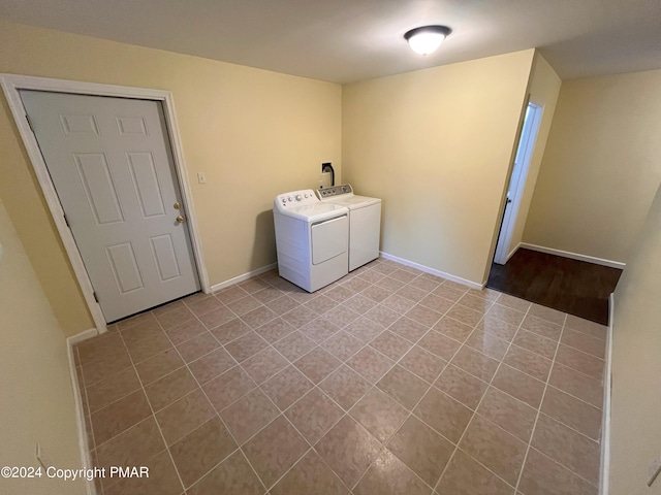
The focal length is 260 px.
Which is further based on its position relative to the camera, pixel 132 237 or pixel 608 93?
pixel 608 93

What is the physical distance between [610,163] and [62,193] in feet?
18.6

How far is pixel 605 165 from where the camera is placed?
326 cm

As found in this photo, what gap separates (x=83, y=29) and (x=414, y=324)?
332 centimetres

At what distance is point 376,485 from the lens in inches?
50.6

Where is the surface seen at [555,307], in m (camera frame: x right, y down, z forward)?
(2.26, 0.61, 2.62)

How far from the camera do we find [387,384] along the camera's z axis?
72.3 inches

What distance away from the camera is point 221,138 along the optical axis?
2660 millimetres

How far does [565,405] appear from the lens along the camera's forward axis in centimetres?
166

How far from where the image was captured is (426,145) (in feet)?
9.68

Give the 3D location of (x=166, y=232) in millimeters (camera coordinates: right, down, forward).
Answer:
(-1623, -148, 2586)

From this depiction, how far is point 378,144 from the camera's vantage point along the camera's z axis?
11.1 ft

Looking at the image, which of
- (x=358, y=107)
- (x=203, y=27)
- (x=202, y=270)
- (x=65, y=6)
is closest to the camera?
(x=65, y=6)

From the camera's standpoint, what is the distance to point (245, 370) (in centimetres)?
196

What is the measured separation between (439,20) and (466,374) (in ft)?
7.85

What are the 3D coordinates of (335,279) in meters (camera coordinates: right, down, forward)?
(0.06, 0.40, 3.19)

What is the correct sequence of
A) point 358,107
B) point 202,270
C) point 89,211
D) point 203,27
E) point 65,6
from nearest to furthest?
point 65,6 < point 203,27 < point 89,211 < point 202,270 < point 358,107

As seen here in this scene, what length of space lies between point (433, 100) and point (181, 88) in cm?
246

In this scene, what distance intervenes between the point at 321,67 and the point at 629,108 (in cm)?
352

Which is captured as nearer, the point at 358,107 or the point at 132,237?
the point at 132,237

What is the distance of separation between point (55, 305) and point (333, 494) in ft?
8.10

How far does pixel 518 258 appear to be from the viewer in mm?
3768

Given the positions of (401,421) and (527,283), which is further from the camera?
(527,283)
